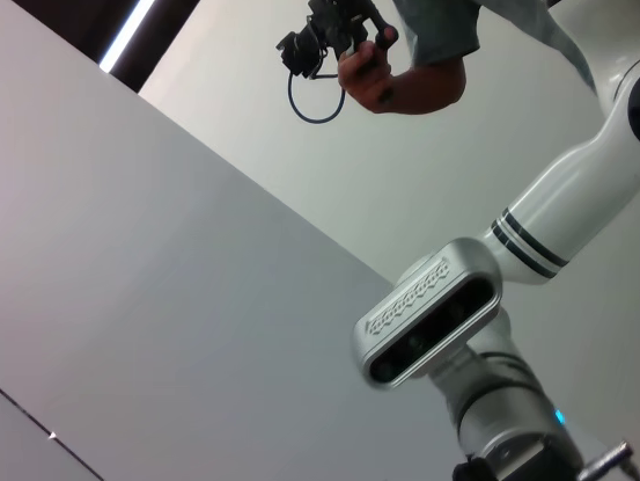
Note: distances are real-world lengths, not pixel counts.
How far from point (118, 6) is point (520, 329)? Reply in plain English. Approximately 8.6 feet.
What's the distance to point (174, 26) from the camera position? Reply in plain English. It's about 12.6 feet away.
Could you check which is nearer to the camera, point (118, 6) or point (484, 198)? Reply in plain English. Point (484, 198) is closer.
Compute the depth of point (520, 329) in camera coordinates. Reply in plain English. Approximately 9.0 feet.
I need to know which of point (53, 195) and point (345, 224) is farther from the camera. Reply in plain English. That's point (345, 224).
Give me the range from the camera to point (366, 168). Reply in plain English. Roughly 9.2 feet.
Give me the direct distance from point (484, 198) to point (366, 168). Reply in plain English. About 1.6 feet, straight-line.
